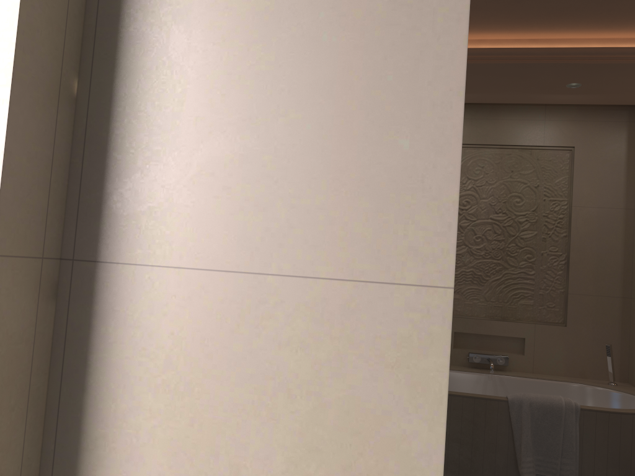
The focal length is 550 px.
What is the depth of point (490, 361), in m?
3.898
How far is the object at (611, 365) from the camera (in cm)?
376.6
